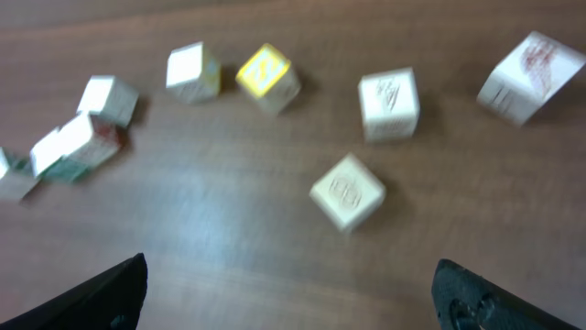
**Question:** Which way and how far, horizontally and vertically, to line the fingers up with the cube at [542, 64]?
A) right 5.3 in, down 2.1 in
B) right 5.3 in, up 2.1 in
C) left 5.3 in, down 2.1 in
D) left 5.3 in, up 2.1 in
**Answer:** B) right 5.3 in, up 2.1 in

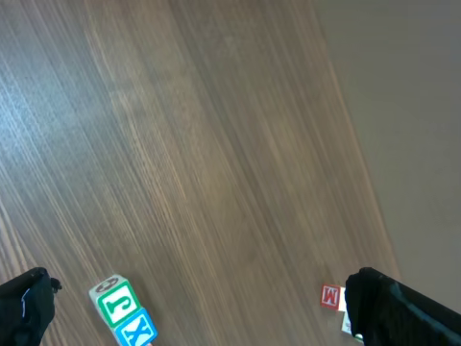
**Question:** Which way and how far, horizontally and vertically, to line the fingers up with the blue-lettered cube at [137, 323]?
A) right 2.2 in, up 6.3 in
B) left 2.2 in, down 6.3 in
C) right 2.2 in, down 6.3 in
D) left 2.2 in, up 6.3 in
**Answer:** B) left 2.2 in, down 6.3 in

